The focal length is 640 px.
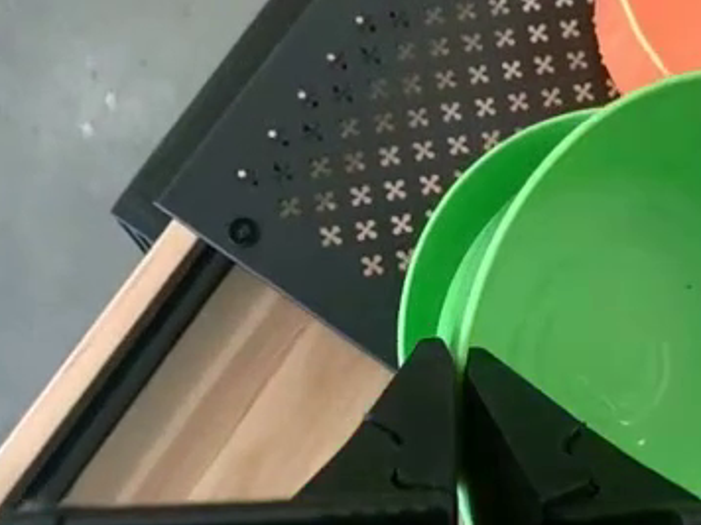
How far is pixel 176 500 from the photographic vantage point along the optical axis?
0.349 metres

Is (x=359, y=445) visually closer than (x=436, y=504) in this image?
No

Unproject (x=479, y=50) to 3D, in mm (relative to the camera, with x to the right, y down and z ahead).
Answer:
(44, -71, 210)

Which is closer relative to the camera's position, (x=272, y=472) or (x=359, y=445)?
(x=359, y=445)

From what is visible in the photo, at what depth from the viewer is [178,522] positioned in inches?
1.43

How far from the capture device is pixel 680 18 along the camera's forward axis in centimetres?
20.6

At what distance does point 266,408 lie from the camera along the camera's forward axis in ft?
1.157

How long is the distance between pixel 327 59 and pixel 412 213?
5.9cm

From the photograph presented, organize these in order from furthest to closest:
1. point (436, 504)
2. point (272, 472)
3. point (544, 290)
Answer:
point (272, 472), point (544, 290), point (436, 504)

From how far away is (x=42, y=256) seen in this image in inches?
49.84

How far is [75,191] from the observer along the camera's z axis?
1278mm

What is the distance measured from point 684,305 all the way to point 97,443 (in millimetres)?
312

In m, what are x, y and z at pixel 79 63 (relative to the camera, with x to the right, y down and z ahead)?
(-0.535, -0.396, 1.313)

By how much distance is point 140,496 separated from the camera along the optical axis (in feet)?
1.151

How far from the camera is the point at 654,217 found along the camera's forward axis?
0.143 meters

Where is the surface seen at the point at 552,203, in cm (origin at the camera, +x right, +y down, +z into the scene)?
(4.4, -1.3, 13.6)

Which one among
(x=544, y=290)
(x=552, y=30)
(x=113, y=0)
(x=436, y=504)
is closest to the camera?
(x=436, y=504)

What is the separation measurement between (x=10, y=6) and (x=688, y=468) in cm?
152.6

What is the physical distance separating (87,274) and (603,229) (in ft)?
4.081

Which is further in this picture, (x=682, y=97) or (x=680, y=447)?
(x=680, y=447)

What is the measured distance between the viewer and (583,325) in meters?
0.146

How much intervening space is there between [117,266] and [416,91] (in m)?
1.144

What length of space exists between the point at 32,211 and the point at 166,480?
1081 mm
